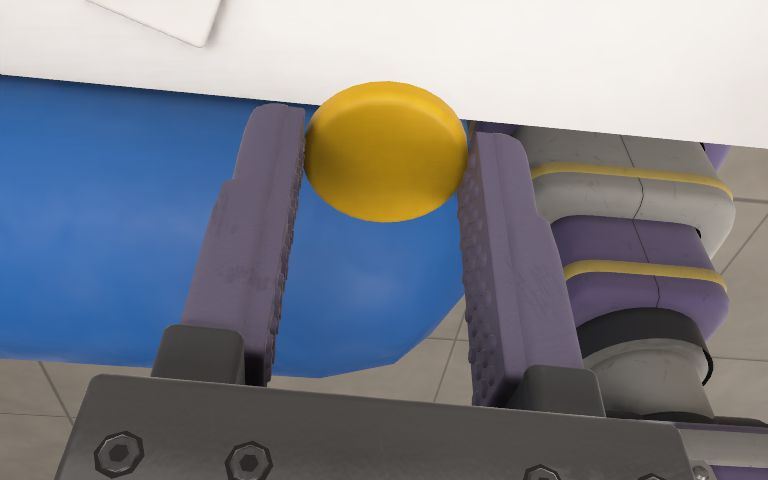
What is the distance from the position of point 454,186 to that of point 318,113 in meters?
0.032

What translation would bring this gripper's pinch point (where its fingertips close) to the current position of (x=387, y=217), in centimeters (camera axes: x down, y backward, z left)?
(1.4, -0.8, 0.0)

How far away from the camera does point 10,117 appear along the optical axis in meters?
0.247

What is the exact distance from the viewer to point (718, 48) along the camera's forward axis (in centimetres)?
24.4

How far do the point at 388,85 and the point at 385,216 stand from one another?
1.23 inches

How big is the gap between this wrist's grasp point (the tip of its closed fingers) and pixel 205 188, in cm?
13.8

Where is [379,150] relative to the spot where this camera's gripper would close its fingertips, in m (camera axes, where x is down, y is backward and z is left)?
(0.001, 0.006, 0.001)

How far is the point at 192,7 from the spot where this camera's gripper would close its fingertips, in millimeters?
137

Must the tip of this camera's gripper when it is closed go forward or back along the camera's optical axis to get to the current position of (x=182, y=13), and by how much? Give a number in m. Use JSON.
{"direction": "forward", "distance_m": 0.099}

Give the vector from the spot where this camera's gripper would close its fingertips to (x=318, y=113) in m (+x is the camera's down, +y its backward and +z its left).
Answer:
(-0.006, 0.008, 0.013)

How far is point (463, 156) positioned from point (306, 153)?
0.031 m

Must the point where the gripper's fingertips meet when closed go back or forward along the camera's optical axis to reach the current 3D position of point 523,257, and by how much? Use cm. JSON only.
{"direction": "back", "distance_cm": 2.7}

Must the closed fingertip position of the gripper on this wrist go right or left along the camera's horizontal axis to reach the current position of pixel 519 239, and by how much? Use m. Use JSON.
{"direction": "right", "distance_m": 0.022}

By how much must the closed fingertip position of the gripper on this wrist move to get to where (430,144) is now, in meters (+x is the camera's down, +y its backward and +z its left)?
(0.000, 0.007, -0.009)

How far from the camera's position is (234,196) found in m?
0.102

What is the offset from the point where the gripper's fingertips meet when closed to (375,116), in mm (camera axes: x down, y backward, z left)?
(-5, 12, 2)

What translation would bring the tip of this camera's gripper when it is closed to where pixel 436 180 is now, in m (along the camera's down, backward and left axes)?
(0.006, 0.000, -0.011)

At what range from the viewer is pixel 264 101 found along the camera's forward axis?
0.868 feet

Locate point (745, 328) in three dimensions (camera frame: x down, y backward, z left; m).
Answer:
(0.243, -1.710, -0.994)

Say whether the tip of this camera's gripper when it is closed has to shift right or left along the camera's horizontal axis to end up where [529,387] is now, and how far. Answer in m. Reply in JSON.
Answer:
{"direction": "right", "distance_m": 0.020}
